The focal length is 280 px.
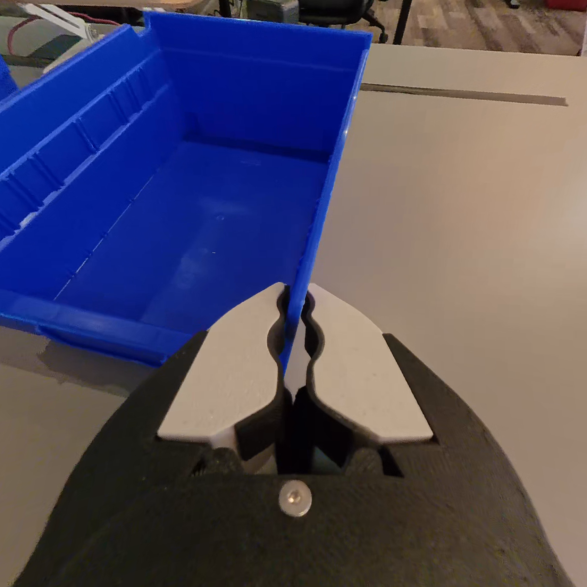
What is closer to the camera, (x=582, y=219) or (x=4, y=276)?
(x=4, y=276)

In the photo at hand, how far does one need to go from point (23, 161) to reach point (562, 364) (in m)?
0.392

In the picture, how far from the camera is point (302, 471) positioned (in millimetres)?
157

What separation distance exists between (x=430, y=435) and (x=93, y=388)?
206mm

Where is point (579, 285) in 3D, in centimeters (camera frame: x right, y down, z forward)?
(23.8, -0.6, 23.2)

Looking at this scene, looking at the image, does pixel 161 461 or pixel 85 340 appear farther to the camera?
pixel 85 340

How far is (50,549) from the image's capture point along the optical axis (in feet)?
0.148

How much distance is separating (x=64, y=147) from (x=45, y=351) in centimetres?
14.9

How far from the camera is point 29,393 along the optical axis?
0.182 metres

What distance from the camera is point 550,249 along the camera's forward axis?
0.253 m

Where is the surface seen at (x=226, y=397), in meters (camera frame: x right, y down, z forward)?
(-0.017, 0.027, 0.072)

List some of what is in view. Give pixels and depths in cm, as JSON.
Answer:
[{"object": "grey table", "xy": [467, 243], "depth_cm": 25.7}]

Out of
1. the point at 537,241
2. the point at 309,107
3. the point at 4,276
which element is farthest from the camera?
the point at 309,107

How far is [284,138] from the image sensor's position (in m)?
0.321

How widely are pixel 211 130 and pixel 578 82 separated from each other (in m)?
0.548

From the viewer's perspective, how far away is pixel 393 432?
0.064m

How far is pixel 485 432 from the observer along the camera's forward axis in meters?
0.064

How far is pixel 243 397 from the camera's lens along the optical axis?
0.236 feet
